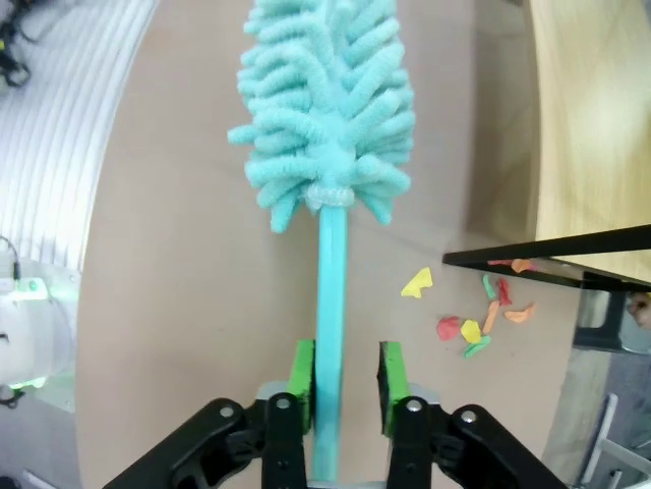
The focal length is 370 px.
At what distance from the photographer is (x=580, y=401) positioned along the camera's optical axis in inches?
40.79

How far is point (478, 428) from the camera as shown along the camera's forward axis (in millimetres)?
87

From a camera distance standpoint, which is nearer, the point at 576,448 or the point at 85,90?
the point at 85,90

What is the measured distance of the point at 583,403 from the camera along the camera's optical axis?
3.392ft

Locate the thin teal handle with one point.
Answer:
[328, 307]

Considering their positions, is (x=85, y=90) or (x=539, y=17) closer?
(x=539, y=17)

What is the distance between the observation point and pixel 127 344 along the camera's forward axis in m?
0.379

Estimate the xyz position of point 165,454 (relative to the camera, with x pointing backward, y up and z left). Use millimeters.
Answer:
(-80, -50, 39)

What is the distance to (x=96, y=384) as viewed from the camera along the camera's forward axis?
1.246ft

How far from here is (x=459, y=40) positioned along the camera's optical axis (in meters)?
0.363

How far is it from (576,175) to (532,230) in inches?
1.96

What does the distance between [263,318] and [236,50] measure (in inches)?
12.03

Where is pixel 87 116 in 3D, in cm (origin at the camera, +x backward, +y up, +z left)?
(-57.5, 26.3, 43.7)

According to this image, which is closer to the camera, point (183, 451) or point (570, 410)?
point (183, 451)

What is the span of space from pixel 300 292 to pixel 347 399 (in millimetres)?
119

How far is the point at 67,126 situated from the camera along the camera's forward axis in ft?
1.886

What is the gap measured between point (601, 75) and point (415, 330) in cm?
28.5

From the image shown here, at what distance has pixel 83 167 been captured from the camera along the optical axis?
1.866 feet
